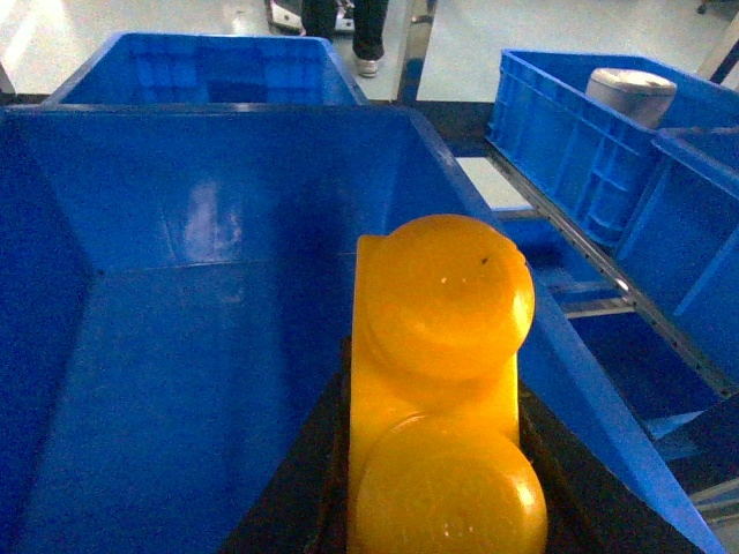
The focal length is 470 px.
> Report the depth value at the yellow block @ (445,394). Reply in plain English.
The yellow block @ (445,394) lies at roughly 7.6cm from the camera.
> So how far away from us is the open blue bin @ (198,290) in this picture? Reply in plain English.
In this image, the depth of the open blue bin @ (198,290) is roughly 47.5cm.
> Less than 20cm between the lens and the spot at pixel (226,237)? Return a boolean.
False
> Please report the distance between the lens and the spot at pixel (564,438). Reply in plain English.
The range from the camera to the spot at pixel (564,438) is 7.5cm.
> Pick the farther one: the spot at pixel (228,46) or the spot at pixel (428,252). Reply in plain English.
Of the two, the spot at pixel (228,46) and the spot at pixel (428,252), the farther is the spot at pixel (228,46).
